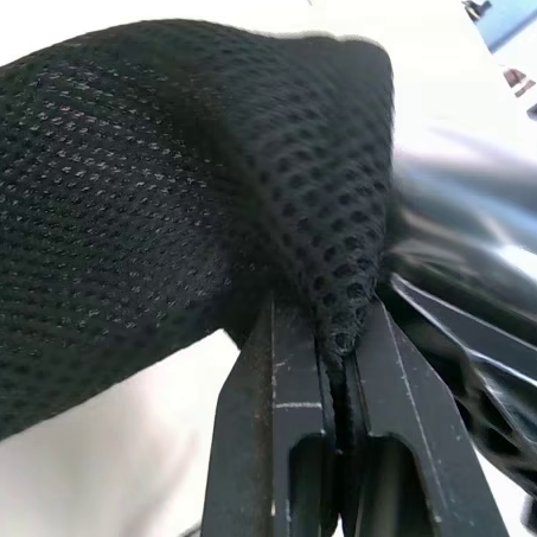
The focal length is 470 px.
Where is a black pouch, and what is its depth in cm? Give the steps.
Pixel: (104, 218)
Edge pixels: (73, 38), (163, 358)
Apparent size = sqrt((163 - 73)**2 + (358 - 38)**2) = 332 px
True size ~ 6.9 cm
Depth = focal length * true size / apparent size = 470 * 6.9 / 332 = 9.8 cm
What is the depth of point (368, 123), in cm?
8.1
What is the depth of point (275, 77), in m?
0.087
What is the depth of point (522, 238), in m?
0.084
